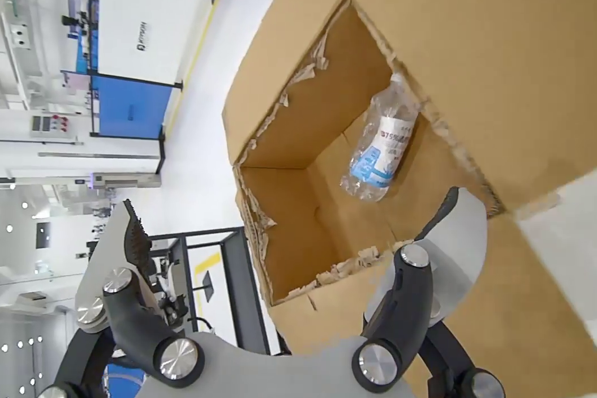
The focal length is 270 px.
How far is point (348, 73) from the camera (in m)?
0.331
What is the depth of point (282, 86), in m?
0.332
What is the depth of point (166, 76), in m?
3.730
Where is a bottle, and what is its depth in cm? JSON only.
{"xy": [392, 112], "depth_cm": 31.9}
